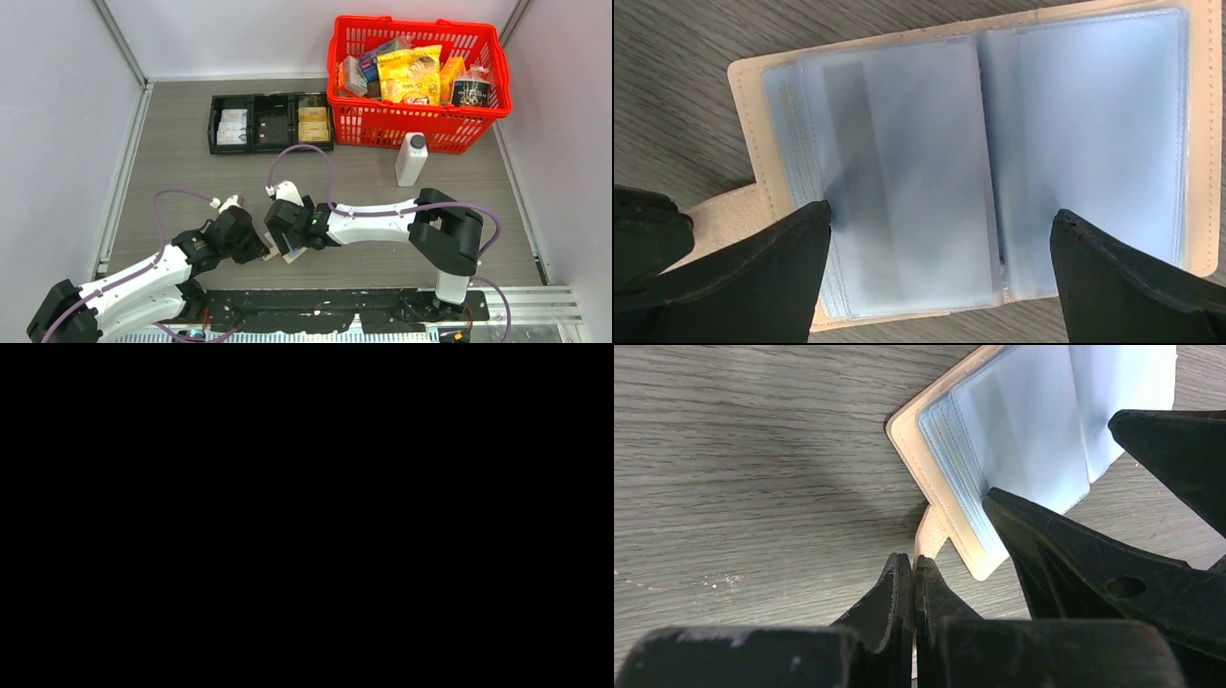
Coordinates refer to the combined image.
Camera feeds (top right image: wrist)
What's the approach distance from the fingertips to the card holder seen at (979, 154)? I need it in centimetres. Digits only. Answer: 1.3
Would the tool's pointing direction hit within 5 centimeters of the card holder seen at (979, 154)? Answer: yes
